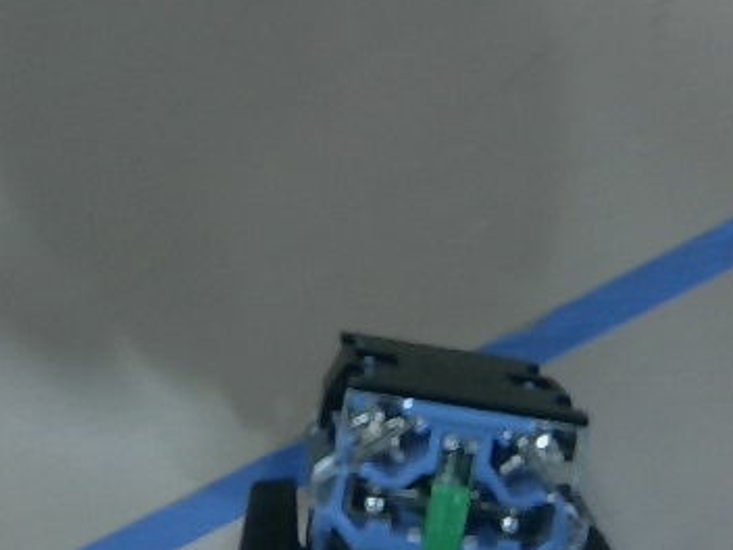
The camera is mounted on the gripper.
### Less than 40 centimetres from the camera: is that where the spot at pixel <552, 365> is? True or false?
true

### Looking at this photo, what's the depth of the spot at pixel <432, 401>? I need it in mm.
approx. 136 millimetres

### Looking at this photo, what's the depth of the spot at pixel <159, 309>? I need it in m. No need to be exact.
approx. 0.19 metres

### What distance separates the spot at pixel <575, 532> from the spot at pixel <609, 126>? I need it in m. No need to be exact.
approx. 0.09 metres

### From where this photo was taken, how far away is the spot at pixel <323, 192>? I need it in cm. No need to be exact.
approx. 19 centimetres

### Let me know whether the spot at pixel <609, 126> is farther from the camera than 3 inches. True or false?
true

